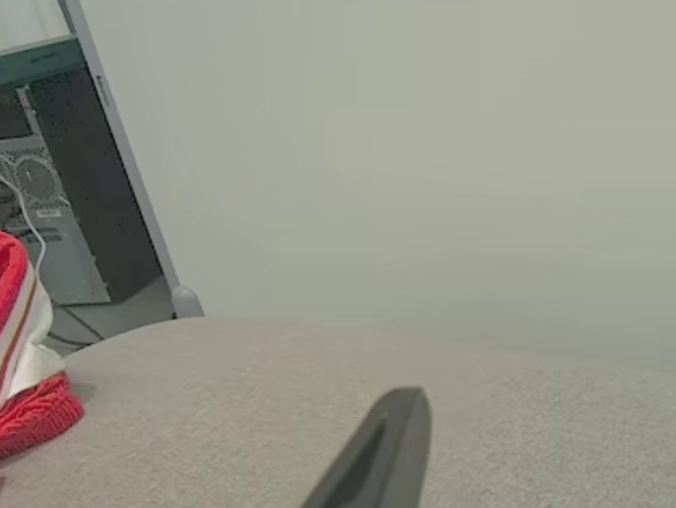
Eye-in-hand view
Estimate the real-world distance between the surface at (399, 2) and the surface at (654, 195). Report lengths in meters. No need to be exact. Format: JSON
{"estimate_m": 0.28}
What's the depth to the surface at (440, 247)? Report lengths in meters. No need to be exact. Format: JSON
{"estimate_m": 0.82}
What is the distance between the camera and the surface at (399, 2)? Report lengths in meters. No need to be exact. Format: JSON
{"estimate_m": 0.75}
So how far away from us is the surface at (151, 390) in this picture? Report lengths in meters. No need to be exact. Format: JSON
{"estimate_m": 0.54}
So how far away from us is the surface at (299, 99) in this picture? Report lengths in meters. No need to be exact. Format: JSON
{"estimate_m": 0.87}
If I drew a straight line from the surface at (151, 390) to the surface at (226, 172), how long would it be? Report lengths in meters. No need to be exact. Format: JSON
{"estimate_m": 0.48}
